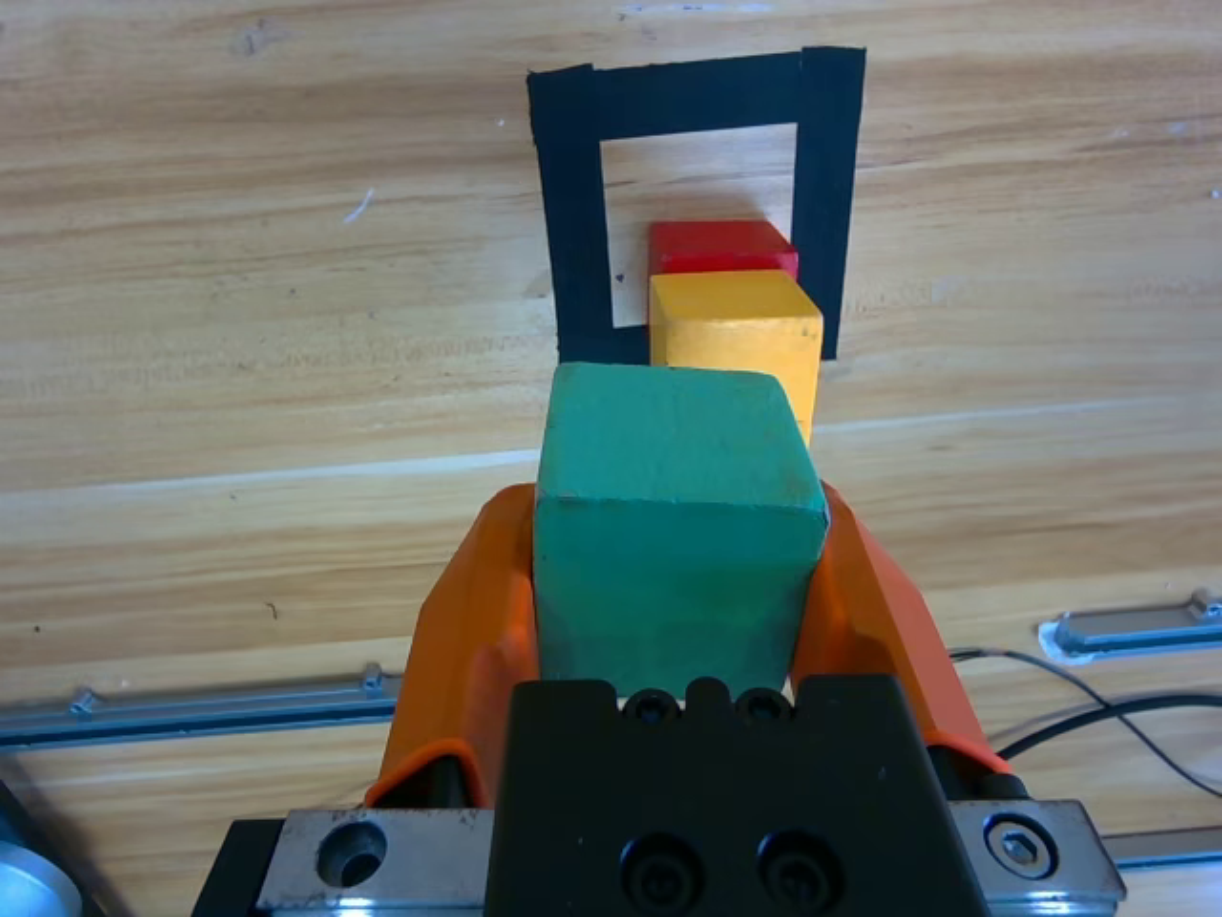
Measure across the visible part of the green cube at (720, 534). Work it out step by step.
Real size ≈ 4.1 cm
Edge pixels: (533, 525), (825, 540)
Size in the image = sqrt((825 - 533)^2 + (540 - 525)^2) = 292 px
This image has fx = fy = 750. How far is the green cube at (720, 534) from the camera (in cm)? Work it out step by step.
Depth = focal length * real size / size in the image = 750 * 4.1 / 292 = 10.5 cm
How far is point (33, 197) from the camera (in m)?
0.235
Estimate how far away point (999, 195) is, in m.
0.249
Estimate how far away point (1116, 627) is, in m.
0.345
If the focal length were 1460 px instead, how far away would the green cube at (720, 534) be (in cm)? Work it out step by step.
Depth = focal length * real size / size in the image = 1460 * 4.1 / 292 = 20.5 cm
